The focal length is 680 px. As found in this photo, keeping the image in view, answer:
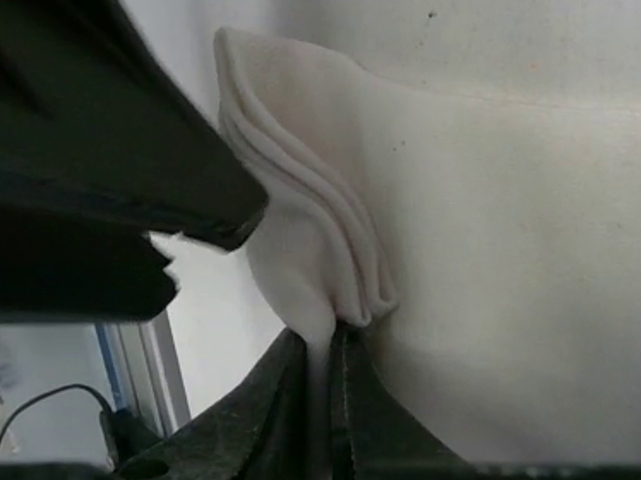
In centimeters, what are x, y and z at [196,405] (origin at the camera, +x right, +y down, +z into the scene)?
(-4.9, 6.6, 26.7)

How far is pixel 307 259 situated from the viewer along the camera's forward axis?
0.144 m

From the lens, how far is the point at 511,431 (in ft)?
0.418

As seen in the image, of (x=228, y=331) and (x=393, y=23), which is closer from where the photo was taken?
(x=393, y=23)

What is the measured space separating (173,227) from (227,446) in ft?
0.115

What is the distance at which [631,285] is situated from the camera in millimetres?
101

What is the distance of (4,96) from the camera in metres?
0.086

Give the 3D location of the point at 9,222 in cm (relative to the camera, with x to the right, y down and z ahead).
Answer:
(-5.4, -0.3, 11.8)

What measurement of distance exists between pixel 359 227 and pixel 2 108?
0.076 metres

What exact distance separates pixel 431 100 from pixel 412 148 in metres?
0.010

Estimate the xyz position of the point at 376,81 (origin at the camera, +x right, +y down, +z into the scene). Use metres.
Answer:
(0.011, -0.031, 0.134)

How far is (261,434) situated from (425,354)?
0.198ft

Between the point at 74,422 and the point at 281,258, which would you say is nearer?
the point at 281,258

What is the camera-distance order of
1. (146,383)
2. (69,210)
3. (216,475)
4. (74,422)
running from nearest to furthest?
(216,475)
(69,210)
(146,383)
(74,422)

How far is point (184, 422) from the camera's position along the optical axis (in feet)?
0.929

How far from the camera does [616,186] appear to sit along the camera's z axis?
3.88 inches

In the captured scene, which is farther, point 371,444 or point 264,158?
point 264,158

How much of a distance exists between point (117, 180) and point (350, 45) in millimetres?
66

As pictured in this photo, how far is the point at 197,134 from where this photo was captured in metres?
0.107

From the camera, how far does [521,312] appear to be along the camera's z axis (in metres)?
0.119

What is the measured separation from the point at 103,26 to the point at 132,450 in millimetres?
259

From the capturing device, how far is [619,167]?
98mm

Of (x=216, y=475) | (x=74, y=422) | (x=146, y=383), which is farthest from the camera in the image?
(x=74, y=422)
